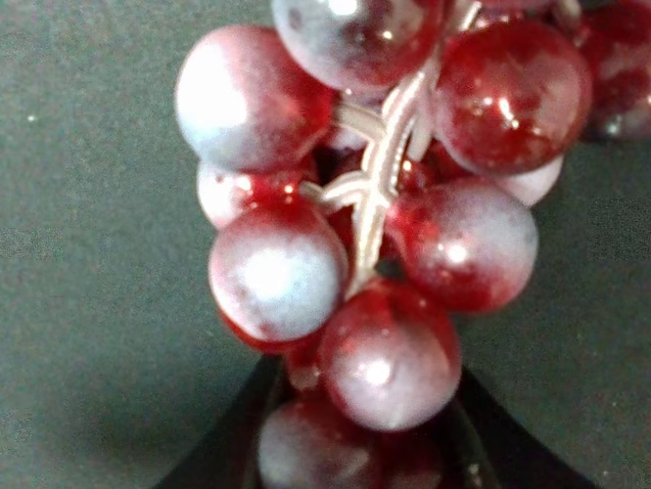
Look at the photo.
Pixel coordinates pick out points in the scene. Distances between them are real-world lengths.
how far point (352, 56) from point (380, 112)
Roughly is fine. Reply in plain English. It comes to 2 cm.
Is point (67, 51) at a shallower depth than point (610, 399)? Yes
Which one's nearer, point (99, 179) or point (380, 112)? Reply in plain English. The closer one is point (380, 112).
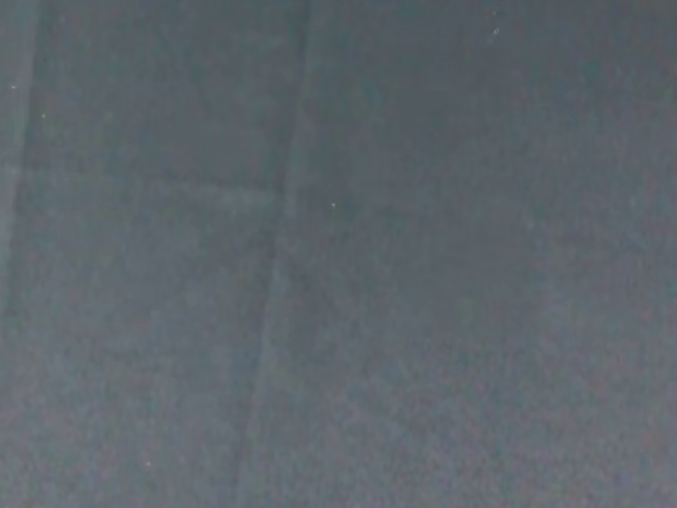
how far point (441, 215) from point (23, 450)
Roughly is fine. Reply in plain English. It comes to 18 cm.
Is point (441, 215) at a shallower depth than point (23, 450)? No
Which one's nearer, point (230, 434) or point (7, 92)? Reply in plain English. The closer one is point (230, 434).
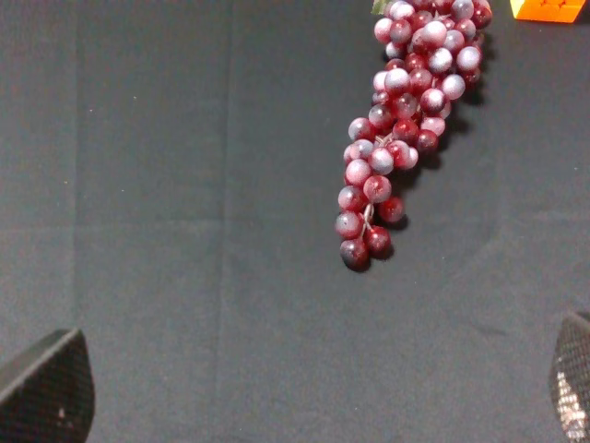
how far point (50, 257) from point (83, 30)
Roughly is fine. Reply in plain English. It comes to 22 cm.
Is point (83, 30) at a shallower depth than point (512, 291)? No
